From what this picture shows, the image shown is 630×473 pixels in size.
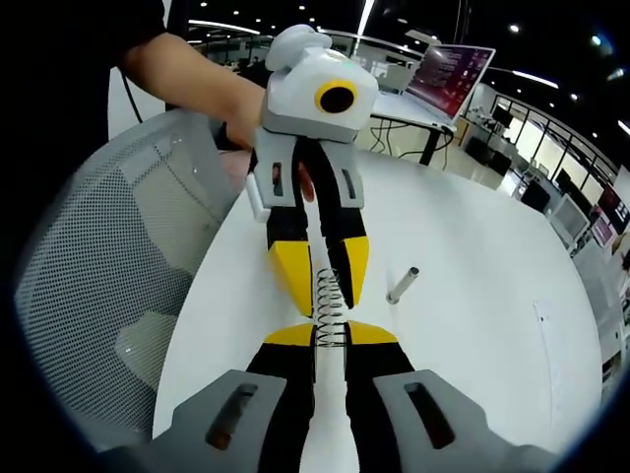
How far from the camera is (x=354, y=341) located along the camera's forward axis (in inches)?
3.30

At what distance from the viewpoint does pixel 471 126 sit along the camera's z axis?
11.391 ft

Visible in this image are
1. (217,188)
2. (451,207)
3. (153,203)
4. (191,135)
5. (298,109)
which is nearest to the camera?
(298,109)

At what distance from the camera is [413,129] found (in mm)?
3526

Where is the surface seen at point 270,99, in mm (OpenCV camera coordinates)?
(-35, -87, 113)

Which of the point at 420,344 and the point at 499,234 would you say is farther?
the point at 499,234

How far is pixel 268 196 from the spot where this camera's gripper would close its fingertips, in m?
0.092

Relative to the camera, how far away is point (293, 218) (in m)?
0.129

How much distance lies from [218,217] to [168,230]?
0.088 meters

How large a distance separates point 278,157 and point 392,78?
5.818 m

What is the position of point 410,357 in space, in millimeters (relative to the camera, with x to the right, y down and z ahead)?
(91, 133, 177)

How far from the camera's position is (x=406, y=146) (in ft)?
9.494

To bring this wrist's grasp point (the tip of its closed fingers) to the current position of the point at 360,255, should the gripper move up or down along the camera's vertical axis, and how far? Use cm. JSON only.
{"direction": "up", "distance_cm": 4.5}

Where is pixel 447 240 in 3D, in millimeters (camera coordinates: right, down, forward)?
(213, 16, 317)

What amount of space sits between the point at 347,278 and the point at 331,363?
0.099 metres

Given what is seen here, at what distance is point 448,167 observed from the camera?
2854mm

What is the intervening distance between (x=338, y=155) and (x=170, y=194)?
0.685 ft

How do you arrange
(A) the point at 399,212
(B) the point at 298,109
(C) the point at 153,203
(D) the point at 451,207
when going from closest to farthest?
1. (B) the point at 298,109
2. (C) the point at 153,203
3. (A) the point at 399,212
4. (D) the point at 451,207

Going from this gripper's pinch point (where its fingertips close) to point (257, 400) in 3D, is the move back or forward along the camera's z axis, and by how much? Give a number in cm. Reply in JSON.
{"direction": "back", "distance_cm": 8.2}

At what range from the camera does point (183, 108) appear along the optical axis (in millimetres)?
199

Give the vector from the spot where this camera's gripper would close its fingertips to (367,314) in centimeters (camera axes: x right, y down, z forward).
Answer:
(4.3, 2.9, 8.5)

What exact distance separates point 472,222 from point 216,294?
48.7cm

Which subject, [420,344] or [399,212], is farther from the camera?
[399,212]

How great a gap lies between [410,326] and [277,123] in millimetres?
237

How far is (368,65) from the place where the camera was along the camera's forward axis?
4.050 m

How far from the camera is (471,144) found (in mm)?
3639

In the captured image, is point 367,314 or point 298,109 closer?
point 298,109
